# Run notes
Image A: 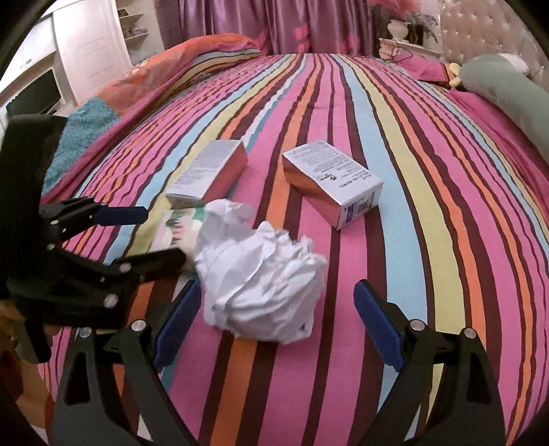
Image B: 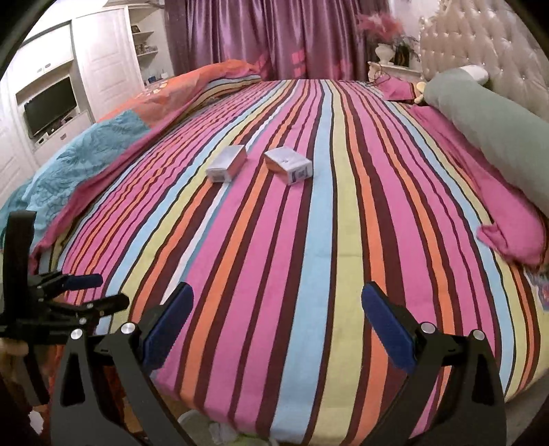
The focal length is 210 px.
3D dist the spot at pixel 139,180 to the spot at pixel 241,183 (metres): 0.298
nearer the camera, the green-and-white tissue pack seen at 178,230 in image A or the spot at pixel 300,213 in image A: green-and-white tissue pack seen at 178,230 in image A
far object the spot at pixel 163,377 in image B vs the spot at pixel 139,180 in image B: spot at pixel 139,180 in image B
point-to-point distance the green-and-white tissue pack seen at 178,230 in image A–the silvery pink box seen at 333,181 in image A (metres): 0.125
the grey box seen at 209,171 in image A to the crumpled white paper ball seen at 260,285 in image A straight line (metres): 0.132
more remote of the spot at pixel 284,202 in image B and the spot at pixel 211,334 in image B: spot at pixel 284,202 in image B
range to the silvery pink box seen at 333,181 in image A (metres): 0.154
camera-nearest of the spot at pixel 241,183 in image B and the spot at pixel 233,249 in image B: spot at pixel 233,249 in image B
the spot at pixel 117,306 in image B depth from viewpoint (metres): 0.144
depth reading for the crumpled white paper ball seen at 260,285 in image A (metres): 0.087
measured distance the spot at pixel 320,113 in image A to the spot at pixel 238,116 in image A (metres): 0.141
